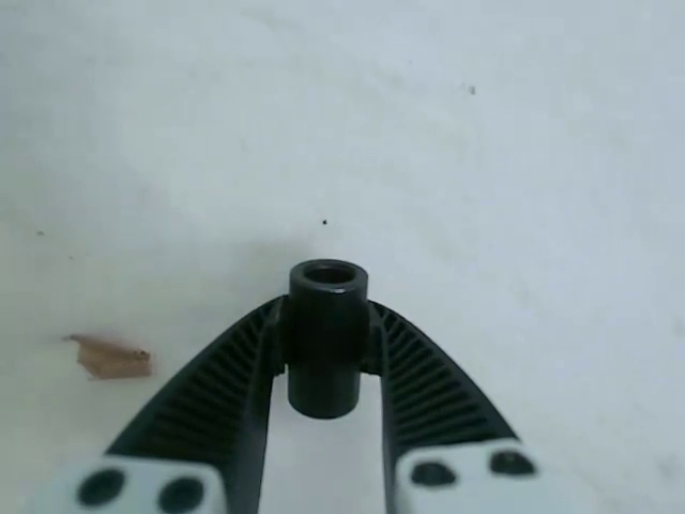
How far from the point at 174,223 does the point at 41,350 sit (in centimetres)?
5.2

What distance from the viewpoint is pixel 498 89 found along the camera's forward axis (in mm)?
132

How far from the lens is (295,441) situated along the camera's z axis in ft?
0.47

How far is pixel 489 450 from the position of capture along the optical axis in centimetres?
8.1

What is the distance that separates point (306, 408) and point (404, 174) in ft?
0.22

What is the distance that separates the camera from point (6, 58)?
0.13 metres

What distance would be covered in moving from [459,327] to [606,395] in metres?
0.05

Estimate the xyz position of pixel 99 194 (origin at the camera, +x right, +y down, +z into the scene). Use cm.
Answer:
(-6.9, -1.7, 13.1)

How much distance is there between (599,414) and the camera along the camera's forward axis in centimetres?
14.4

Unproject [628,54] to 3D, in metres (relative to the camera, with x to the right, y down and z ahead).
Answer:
(0.075, -0.056, 0.133)

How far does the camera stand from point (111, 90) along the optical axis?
0.13m

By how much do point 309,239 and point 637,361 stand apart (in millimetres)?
102

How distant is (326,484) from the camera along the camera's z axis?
0.14 m

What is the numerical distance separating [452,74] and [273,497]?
0.430 feet

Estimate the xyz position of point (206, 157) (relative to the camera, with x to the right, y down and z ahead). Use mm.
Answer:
(-40, -27, 131)

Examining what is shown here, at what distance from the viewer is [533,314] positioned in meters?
0.14

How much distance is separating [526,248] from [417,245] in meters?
0.03

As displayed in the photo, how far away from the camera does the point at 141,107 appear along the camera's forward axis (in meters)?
0.13
